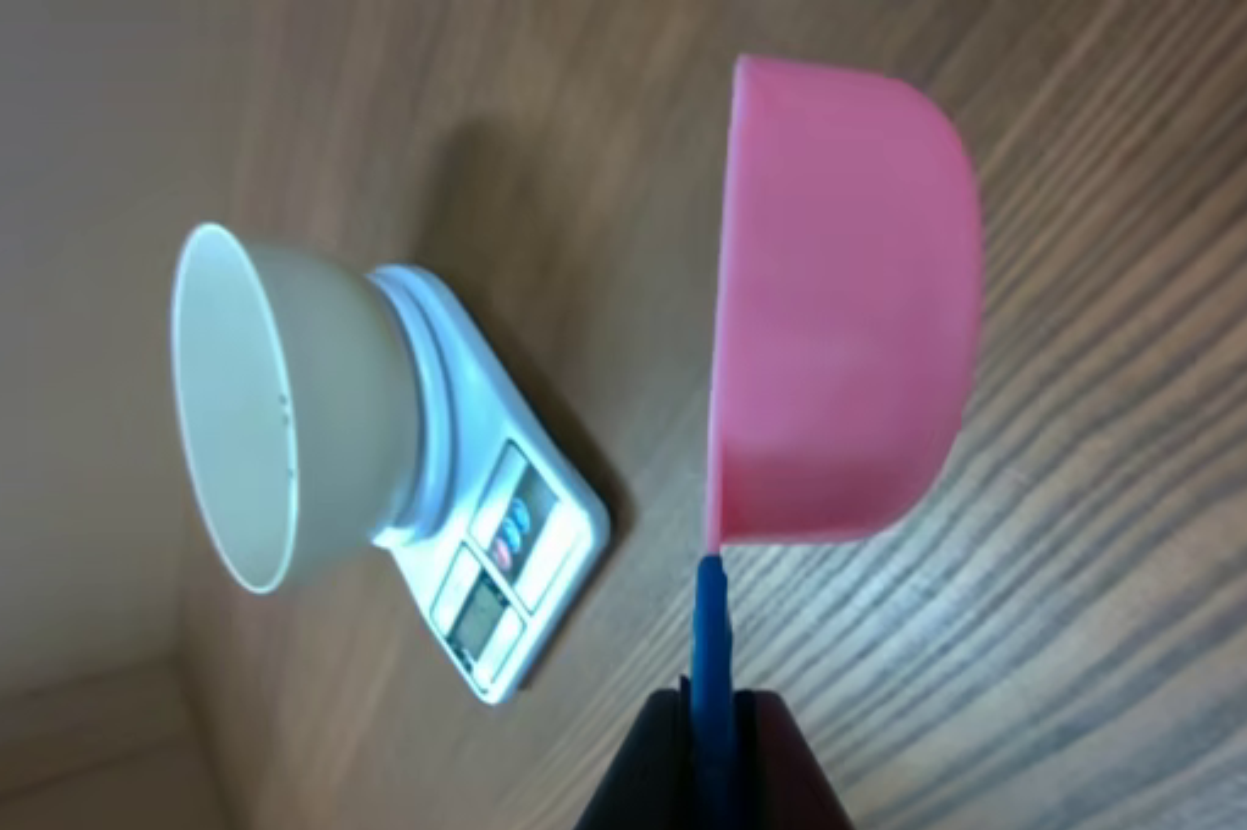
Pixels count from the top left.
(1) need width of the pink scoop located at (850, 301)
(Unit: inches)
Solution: Somewhere near 1.3 inches.
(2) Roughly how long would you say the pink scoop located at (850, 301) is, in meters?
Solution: I'd say 0.062 meters.
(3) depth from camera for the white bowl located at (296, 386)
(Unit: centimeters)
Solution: I'd say 30.1 centimeters.
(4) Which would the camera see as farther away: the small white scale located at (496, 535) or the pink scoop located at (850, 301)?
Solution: The small white scale is more distant.
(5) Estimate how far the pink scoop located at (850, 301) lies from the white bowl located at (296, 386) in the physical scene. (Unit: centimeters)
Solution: About 27.1 centimeters.
